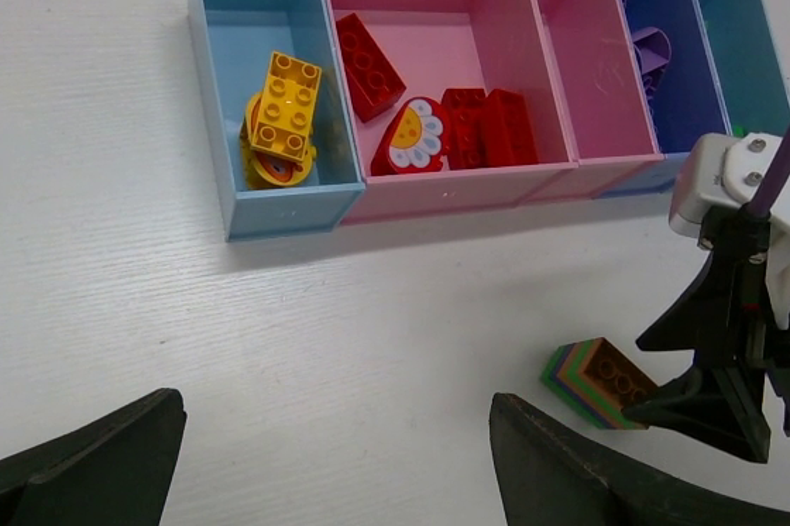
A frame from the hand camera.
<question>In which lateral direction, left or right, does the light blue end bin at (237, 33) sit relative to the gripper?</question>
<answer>Left</answer>
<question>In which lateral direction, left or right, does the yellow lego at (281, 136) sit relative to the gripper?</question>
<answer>Left</answer>
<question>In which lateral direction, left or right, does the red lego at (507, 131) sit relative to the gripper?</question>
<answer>Right</answer>
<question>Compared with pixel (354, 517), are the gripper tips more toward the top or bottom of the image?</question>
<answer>Top</answer>
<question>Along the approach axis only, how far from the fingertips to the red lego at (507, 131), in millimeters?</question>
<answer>272 mm</answer>
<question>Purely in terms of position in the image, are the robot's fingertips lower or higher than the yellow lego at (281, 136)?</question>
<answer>Lower</answer>
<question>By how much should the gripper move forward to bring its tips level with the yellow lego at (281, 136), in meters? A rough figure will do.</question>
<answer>0.22 m</answer>
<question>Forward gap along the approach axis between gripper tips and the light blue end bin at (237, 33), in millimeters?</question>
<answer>326 mm</answer>
